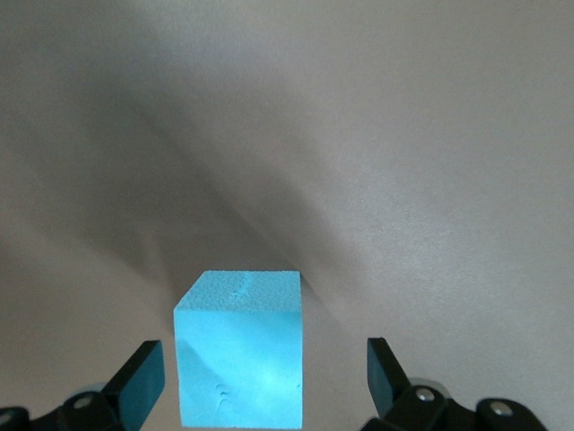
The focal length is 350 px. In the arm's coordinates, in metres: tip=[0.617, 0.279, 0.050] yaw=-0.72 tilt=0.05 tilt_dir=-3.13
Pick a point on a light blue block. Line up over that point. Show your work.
Light blue block: pixel (238, 321)
Going straight down, the gripper lands at: (266, 343)
Gap right in the picture ≈ -0.012 m
Gap up in the picture ≈ 0.014 m
Picture right, in the arm's axes = (cos(yaw), sin(yaw)) = (cos(-0.72), sin(-0.72)) = (0.752, -0.659)
Picture up, in the arm's axes = (-sin(yaw), cos(yaw)) = (0.659, 0.752)
Move = gap right × picture right + gap up × picture up = -0.012 × (0.752, -0.659) + 0.014 × (0.659, 0.752) = (0.000, 0.018) m
Target = tip + move = (0.617, 0.279) + (0.000, 0.018) = (0.617, 0.297) m
Length of the move = √(0.000² + 0.018²) = 0.018 m
Lined up to begin with (within 0.02 m)? 0.018 < 0.02, so yes
